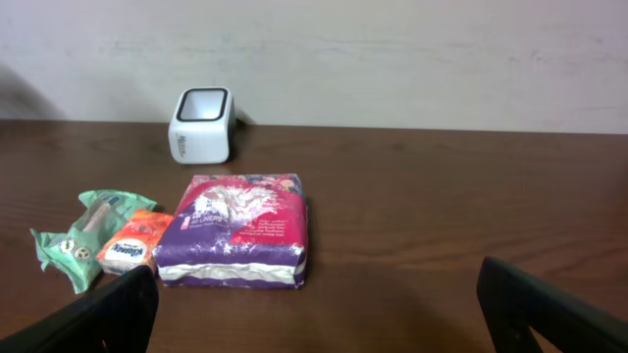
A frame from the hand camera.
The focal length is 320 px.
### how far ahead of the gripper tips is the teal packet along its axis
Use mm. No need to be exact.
Around 161 mm.

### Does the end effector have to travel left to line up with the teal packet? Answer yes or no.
Yes.

